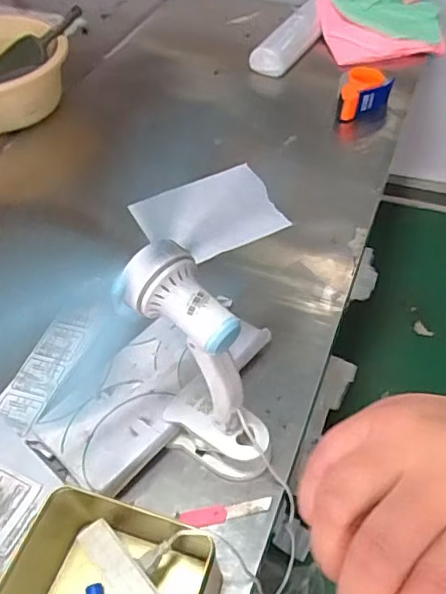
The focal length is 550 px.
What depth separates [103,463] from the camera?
0.68 metres

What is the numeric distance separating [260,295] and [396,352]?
0.85 meters

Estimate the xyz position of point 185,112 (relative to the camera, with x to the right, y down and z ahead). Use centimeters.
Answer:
(-10.0, -50.7, 150.4)

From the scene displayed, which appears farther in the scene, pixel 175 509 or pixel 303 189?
pixel 303 189

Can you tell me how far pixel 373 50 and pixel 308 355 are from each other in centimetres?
95.1

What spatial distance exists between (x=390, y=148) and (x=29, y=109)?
818mm

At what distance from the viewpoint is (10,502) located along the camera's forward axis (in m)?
0.70

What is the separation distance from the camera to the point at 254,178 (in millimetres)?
1097

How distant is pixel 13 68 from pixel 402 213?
4.288 feet

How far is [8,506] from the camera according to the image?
0.69m

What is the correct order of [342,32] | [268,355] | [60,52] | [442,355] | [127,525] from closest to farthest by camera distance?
[127,525] → [268,355] → [60,52] → [342,32] → [442,355]

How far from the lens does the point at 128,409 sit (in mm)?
734

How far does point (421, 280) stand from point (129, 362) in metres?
1.18

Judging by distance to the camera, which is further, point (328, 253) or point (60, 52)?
point (60, 52)

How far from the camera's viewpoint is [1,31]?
1356mm

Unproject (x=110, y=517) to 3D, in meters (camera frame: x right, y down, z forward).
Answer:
(-0.133, 0.262, 0.665)

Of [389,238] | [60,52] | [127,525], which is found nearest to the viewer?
[127,525]

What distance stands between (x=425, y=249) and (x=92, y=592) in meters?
1.48

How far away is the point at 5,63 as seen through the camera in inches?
55.79

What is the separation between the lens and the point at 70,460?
2.293 ft

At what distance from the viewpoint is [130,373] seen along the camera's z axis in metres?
0.78

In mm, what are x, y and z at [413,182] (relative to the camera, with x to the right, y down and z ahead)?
(685, -409, 1921)

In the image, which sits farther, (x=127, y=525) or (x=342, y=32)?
(x=342, y=32)
